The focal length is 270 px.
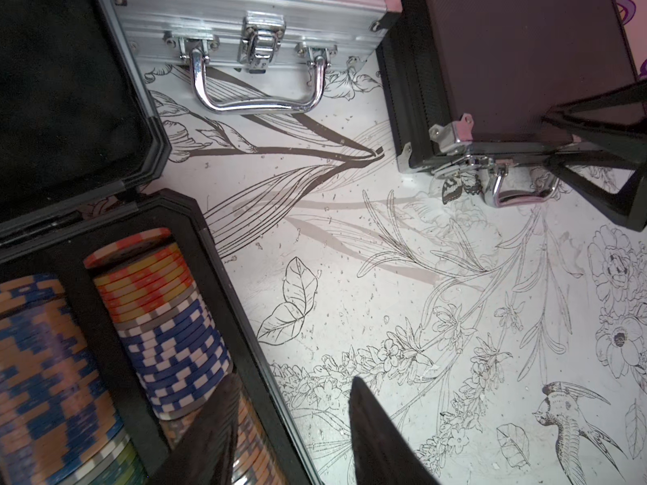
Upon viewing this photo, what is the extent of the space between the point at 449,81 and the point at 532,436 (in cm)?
31.8

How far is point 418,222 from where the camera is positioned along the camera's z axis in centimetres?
27.0

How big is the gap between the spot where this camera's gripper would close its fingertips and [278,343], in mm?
109

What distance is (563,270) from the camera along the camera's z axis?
34.7cm

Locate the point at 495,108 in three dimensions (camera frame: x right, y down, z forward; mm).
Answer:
(140, -104, 239)

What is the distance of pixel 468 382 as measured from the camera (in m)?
0.268

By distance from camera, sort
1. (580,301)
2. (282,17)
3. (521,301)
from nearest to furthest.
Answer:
(282,17)
(521,301)
(580,301)

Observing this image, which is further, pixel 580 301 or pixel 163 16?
pixel 580 301

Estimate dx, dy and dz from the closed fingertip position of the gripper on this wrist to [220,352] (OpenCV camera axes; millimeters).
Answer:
(-40, 1, 33)

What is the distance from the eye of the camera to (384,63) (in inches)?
10.60

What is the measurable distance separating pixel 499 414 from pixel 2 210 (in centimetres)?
38.7

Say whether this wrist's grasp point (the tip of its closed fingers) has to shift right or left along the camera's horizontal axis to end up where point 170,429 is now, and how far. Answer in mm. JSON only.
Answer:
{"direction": "left", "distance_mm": 57}

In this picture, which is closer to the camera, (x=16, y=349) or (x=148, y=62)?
(x=16, y=349)

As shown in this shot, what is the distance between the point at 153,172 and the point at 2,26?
0.237 ft

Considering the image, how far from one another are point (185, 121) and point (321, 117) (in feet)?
0.372

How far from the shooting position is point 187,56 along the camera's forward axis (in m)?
0.174

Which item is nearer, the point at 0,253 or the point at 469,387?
the point at 0,253

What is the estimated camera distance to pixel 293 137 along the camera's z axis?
0.744 ft

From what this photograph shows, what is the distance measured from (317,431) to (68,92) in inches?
9.55

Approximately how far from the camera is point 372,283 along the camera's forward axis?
9.44 inches

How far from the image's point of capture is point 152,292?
0.373ft

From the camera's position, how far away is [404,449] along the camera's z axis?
6.7 cm

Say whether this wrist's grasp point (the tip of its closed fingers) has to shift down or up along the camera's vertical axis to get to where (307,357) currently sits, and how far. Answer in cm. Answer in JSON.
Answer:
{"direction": "down", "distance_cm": 3.3}

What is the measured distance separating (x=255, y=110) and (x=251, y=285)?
0.128m

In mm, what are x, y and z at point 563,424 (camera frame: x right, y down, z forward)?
(242, 174, 310)

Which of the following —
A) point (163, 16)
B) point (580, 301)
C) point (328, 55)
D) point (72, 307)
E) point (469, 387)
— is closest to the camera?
point (72, 307)

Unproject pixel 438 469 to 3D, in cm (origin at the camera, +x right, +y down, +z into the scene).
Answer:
(9.4, 17.7, 24.2)
